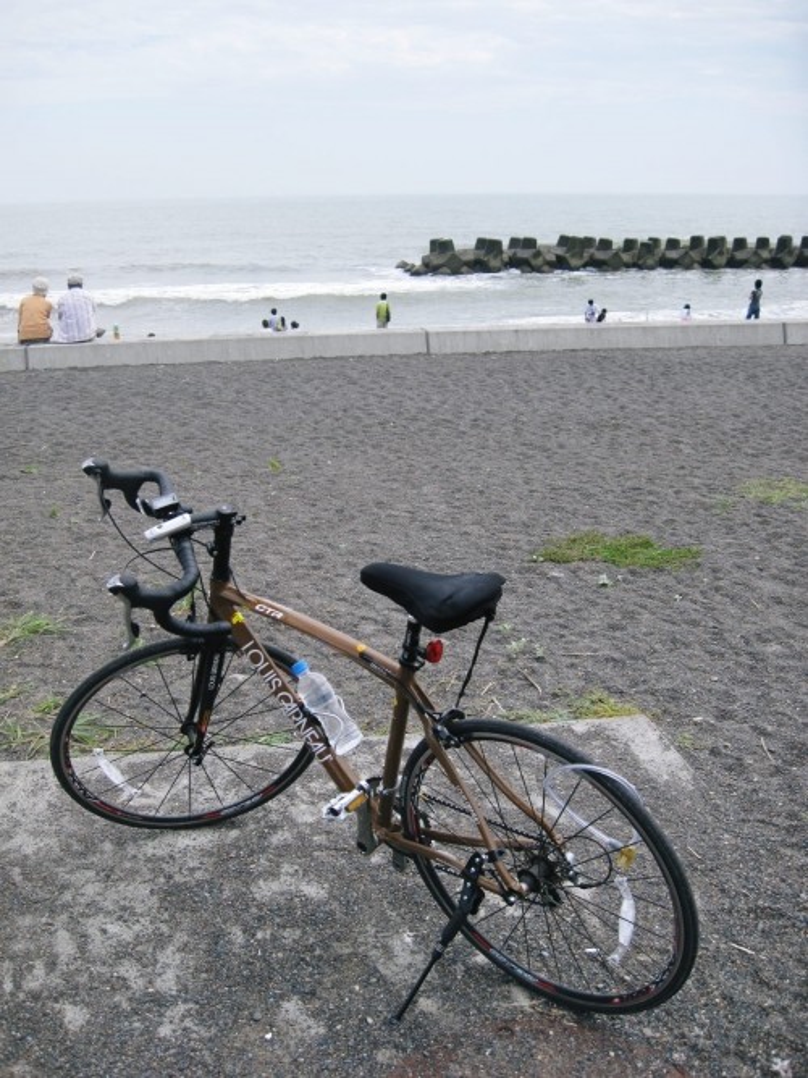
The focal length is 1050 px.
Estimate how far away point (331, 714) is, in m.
3.121
